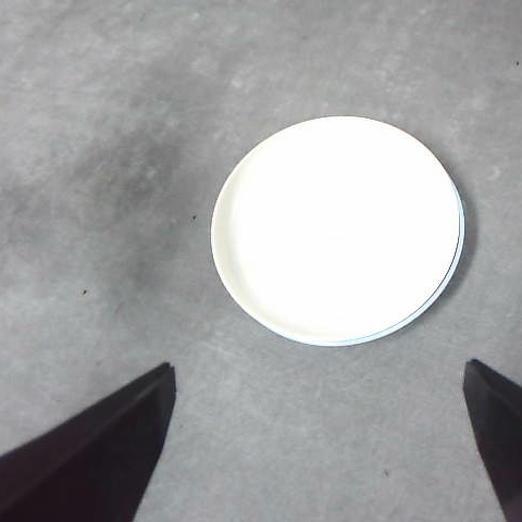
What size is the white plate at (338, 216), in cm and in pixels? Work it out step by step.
Physical size: about 20.2 cm
Edges: (235, 299), (438, 163)
Apparent size = sqrt((438 - 235)^2 + (299 - 163)^2) = 244 px
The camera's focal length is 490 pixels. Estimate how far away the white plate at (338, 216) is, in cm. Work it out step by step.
Distance = focal length * physical size / apparent size = 490 * 20.2 / 244 = 40.6 cm
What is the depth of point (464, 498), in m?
0.324
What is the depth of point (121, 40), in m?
0.611
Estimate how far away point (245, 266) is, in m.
0.422
